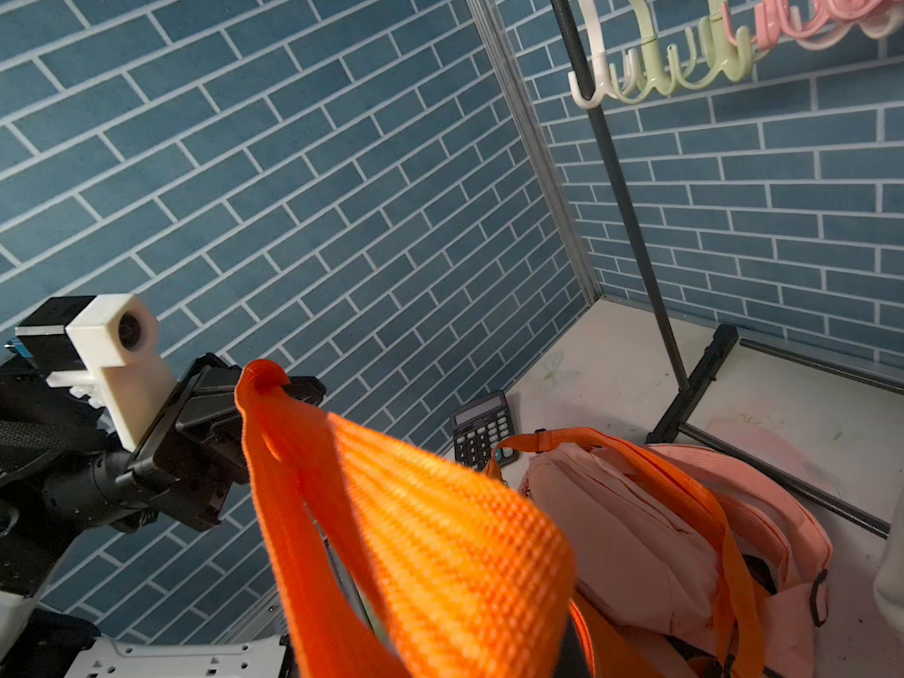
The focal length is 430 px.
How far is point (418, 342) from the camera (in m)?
0.832
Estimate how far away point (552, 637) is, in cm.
6.5
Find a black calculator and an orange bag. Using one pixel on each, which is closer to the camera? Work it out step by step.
Black calculator: pixel (484, 420), depth: about 82.3 cm
Orange bag: pixel (505, 583), depth: about 7.0 cm
Depths: 7.0 < 82.3
Closer: orange bag
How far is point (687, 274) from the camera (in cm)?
80.5
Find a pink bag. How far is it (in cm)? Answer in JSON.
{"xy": [647, 565], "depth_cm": 40.7}
